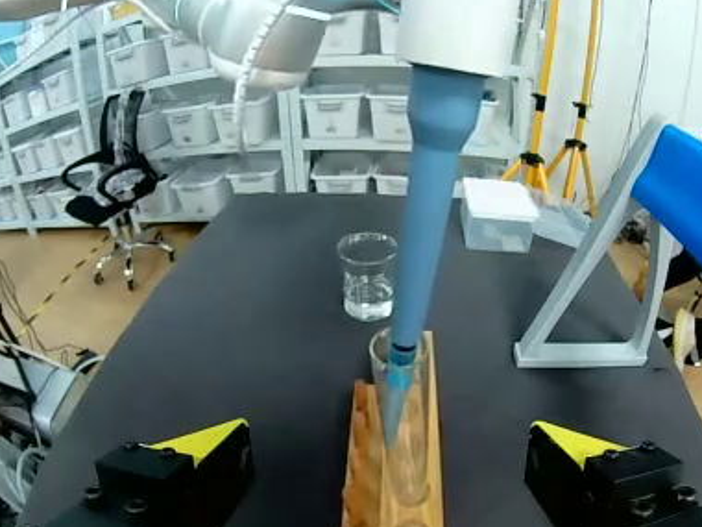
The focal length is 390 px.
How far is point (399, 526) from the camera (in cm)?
18.5
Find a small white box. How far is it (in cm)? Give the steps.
Location: (499, 215)
Edge pixels: (460, 213), (538, 217)
Size in pixels = sqrt((538 - 460)^2 + (217 - 213)^2) = 78 px
Actual size ≈ 11.5 cm
Distance = focal length * actual size / size in pixels = 390 * 11.5 / 78 = 57.5 cm
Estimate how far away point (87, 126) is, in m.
1.700
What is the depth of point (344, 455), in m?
0.308
